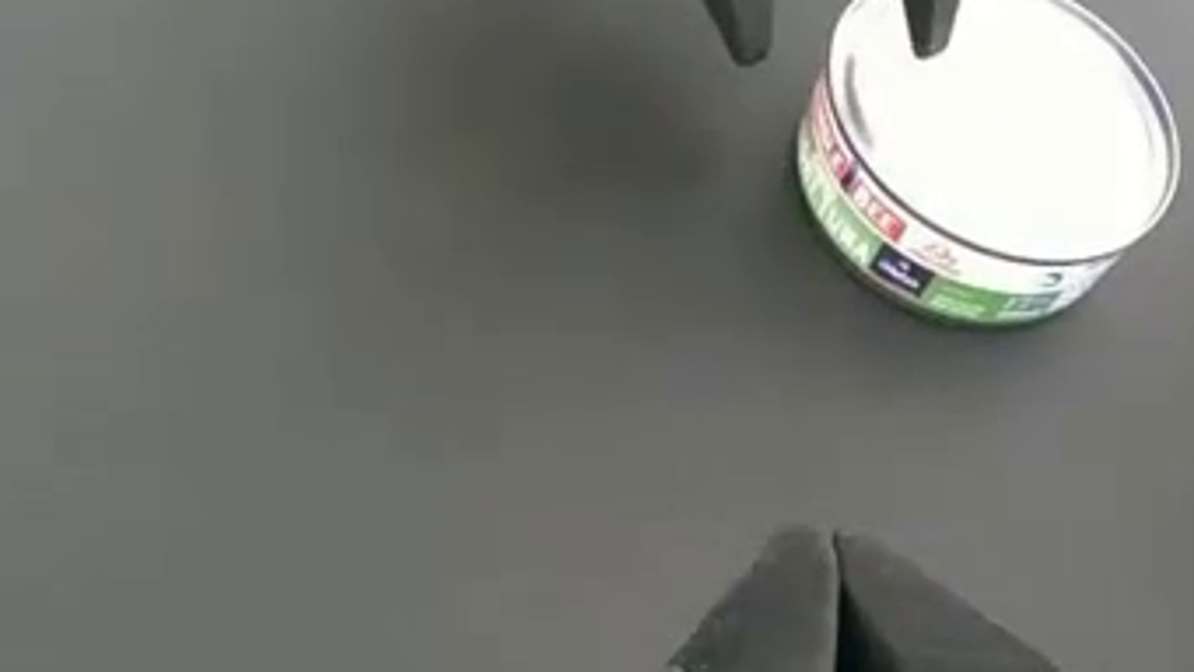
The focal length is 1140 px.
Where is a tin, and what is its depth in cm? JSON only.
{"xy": [985, 155], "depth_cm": 24.4}
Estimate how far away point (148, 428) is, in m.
0.210
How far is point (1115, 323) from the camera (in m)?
0.274
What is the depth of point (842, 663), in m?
0.086
